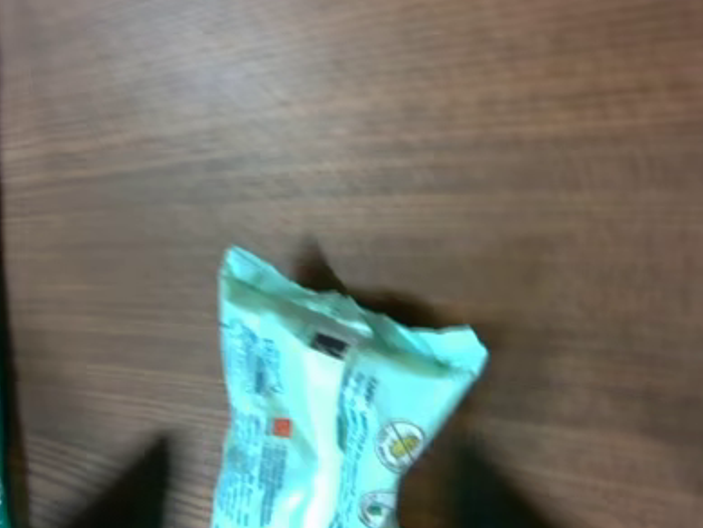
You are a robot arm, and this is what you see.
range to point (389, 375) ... 0.14 m
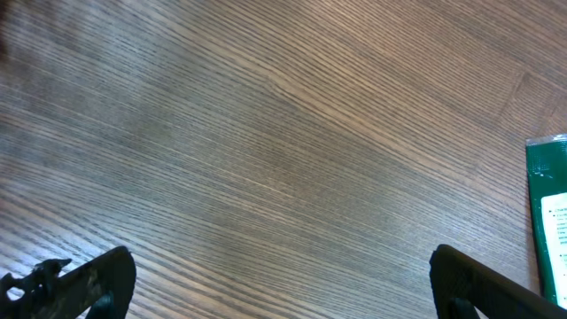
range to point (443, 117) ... 0.20 m
